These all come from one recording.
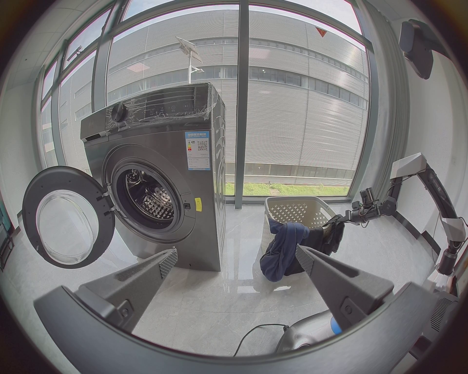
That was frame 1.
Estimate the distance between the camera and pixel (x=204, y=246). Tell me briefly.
Maybe 51.1 cm.

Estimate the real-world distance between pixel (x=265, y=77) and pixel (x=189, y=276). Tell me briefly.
Roughly 148.8 cm in a straight line.

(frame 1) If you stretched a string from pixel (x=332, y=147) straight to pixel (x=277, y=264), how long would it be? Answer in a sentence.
It comes to 123.2 cm.

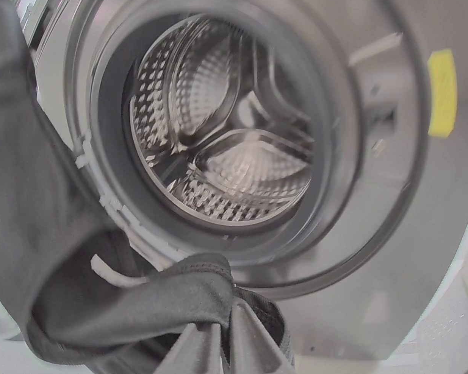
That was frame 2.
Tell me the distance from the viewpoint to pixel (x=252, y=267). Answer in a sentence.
It's about 24.7 cm away.

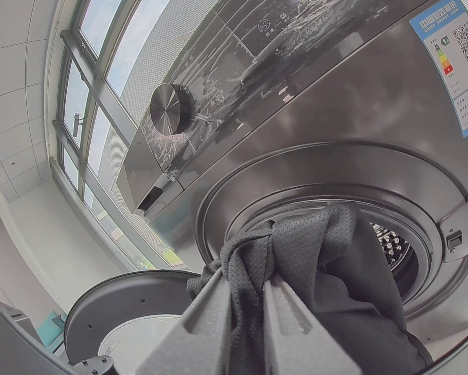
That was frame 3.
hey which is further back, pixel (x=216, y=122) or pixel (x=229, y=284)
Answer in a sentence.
Pixel (x=216, y=122) is deeper.

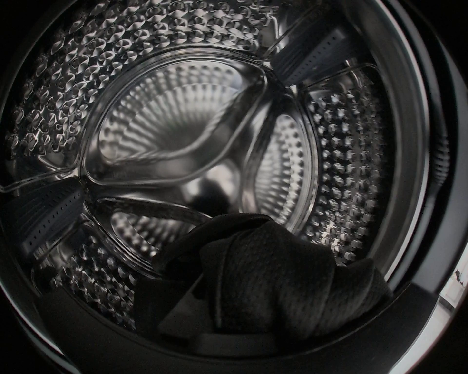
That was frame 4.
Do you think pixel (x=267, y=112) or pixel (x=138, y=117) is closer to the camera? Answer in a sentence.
It's pixel (x=138, y=117).

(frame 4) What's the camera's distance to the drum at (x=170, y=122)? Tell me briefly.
Roughly 17.1 cm.

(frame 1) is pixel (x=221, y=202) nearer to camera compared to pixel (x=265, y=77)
yes

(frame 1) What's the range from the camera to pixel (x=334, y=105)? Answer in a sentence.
I'd say 84.7 cm.

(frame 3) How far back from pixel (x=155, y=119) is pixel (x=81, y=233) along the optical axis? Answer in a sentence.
Pixel (x=81, y=233) sits 262.5 cm further back.

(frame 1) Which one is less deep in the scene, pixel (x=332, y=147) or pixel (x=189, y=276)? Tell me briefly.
Should be pixel (x=189, y=276).

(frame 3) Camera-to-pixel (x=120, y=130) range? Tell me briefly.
Somewhere near 126.3 cm.

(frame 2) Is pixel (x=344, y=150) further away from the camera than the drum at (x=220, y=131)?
no

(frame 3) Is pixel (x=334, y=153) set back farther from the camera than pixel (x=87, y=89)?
no

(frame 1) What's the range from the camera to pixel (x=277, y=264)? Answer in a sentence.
It's roughly 48.7 cm from the lens.

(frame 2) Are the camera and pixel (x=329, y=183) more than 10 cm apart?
yes

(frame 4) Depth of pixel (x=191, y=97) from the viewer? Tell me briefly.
Looks like 17.8 cm.

